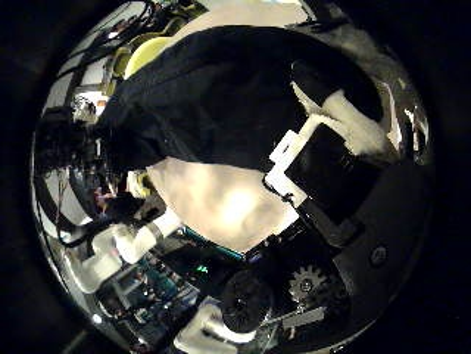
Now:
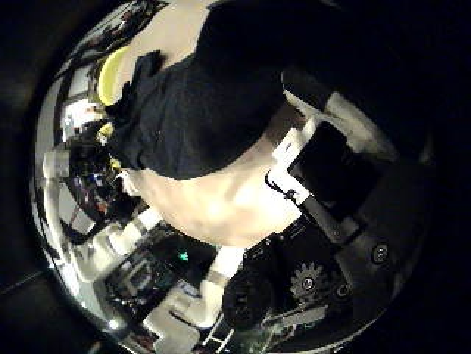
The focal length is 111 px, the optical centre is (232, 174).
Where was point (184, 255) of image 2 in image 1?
[204, 267]
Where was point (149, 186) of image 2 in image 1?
[182, 187]
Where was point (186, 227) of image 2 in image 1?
[223, 236]
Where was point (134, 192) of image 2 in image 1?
[139, 194]
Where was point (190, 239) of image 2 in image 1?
[212, 250]
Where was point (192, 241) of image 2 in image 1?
[214, 251]
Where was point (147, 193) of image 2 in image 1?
[175, 195]
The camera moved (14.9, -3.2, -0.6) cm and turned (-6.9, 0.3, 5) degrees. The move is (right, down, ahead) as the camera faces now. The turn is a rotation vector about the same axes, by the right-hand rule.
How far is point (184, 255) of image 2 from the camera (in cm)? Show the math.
Same point in image 1: (204, 267)
Lens distortion: too large to triangulate
Estimated depth ≈ 46.1 cm
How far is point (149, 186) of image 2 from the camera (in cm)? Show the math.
Same point in image 1: (182, 187)
Lens distortion: too large to triangulate
Estimated depth ≈ 35.7 cm
